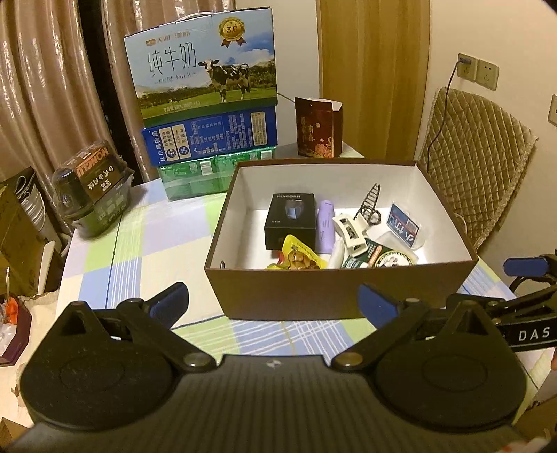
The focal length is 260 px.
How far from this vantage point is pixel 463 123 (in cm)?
66.0

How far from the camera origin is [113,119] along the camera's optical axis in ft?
3.892

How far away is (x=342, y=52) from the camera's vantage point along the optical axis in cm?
61.2

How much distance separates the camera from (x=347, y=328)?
33.3 centimetres

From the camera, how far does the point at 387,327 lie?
73mm

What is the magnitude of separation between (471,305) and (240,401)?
86 millimetres

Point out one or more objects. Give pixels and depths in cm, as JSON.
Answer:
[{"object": "brown box", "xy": [334, 293], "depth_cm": 29.4}, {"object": "tabletop", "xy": [146, 244], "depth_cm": 48.0}]

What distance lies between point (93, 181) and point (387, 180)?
0.597 meters

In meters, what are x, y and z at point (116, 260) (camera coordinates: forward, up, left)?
(0.450, -0.077, 0.321)

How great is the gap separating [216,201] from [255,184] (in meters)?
0.127

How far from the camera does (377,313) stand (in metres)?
0.107

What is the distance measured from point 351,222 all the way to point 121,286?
16.92 inches

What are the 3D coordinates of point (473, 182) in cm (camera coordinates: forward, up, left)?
(68.6, 13.7, -67.9)

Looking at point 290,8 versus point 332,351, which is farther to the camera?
point 290,8

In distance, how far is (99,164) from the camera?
1.482 feet

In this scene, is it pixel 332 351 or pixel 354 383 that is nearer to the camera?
pixel 354 383

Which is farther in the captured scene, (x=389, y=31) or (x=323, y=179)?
(x=389, y=31)

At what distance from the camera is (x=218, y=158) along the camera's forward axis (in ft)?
1.735
